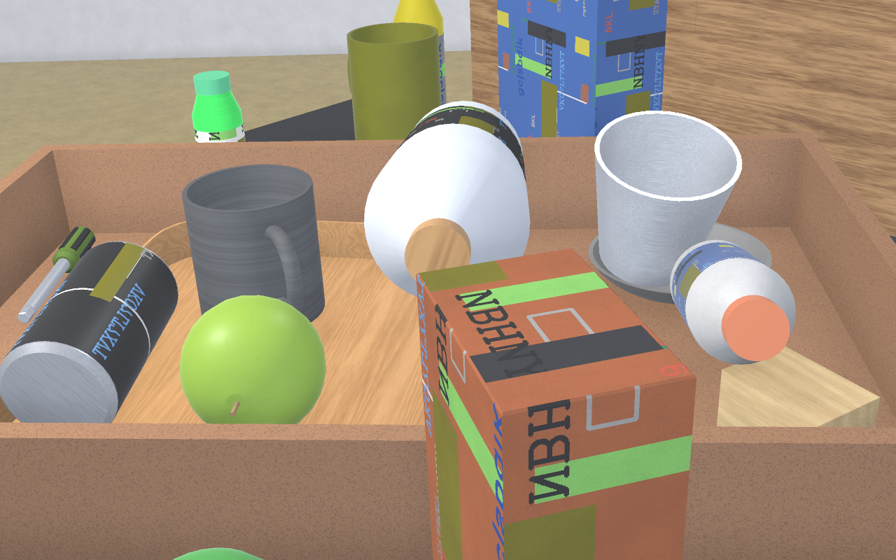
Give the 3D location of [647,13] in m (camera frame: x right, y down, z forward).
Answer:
(0.154, -0.205, 0.805)

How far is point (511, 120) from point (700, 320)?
1.436 ft

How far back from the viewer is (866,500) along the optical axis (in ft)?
1.49

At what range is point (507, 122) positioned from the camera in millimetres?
753

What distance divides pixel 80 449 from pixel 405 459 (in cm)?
14.6

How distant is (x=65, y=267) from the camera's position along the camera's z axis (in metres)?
0.77

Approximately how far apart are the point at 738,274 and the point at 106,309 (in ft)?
1.13

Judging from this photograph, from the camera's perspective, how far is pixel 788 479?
45.1 centimetres

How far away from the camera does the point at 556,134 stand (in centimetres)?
87.5

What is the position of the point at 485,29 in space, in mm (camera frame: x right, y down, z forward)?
(46, -306, 1277)

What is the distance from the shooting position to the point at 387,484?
46.6cm

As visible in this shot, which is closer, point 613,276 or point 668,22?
point 613,276

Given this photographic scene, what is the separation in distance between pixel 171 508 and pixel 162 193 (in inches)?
16.08

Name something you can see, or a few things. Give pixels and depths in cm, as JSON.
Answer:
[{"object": "can", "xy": [90, 337], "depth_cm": 56.7}]

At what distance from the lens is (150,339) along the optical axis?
618mm

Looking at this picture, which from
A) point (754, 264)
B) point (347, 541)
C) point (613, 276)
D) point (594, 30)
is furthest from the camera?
point (594, 30)

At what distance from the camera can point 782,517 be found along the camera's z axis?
0.46 m

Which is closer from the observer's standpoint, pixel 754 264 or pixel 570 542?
pixel 570 542
